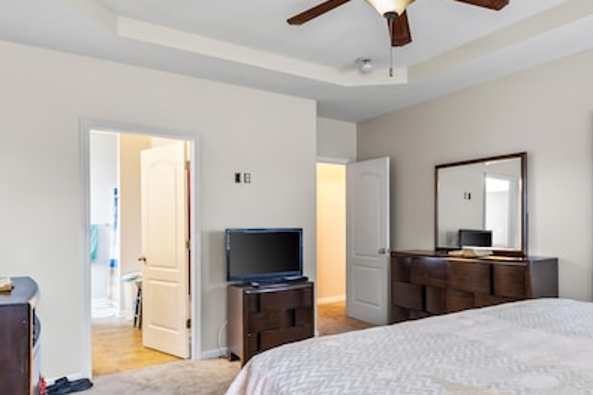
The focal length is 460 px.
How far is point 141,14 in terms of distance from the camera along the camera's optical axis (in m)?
3.47

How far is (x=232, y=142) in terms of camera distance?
456cm

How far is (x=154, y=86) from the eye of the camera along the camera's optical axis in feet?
13.9

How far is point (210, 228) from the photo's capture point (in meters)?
4.41

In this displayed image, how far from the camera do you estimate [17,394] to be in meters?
2.20

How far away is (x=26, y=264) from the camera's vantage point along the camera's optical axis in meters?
3.69

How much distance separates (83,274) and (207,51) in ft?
6.57

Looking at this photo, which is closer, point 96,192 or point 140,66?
point 140,66

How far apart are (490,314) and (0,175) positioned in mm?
3458

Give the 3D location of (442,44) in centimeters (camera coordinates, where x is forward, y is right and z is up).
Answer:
(371, 120, 125)

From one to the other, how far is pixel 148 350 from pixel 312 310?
164 cm

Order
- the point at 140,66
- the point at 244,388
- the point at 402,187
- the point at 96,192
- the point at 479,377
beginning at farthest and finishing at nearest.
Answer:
the point at 96,192
the point at 402,187
the point at 140,66
the point at 244,388
the point at 479,377

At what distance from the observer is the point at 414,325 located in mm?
2014

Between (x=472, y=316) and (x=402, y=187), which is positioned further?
(x=402, y=187)

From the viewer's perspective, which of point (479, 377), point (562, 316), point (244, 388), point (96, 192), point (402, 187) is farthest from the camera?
point (96, 192)

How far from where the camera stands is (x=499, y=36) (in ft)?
11.2

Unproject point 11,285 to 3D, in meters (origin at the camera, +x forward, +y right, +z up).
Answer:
(2.65, -1.47, -0.47)

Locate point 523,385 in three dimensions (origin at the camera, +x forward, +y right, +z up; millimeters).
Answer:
(1216, 645, -536)

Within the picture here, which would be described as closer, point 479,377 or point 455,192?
point 479,377

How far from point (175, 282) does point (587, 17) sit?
12.9 feet

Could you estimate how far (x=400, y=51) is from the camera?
389cm

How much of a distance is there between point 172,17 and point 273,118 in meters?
1.51

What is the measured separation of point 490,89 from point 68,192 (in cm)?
366
